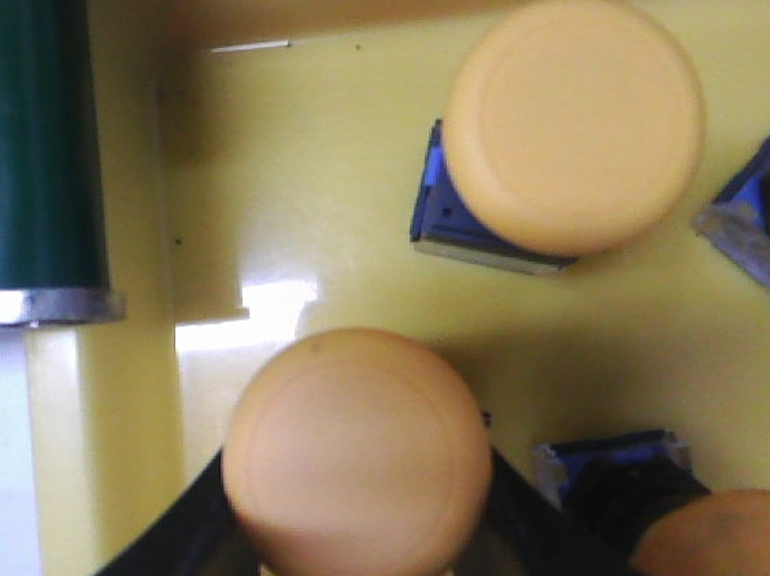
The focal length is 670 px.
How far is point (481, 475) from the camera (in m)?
0.089
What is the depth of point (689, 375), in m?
0.175
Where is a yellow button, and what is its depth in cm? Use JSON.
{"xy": [574, 127], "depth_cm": 10.2}
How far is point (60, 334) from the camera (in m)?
0.149
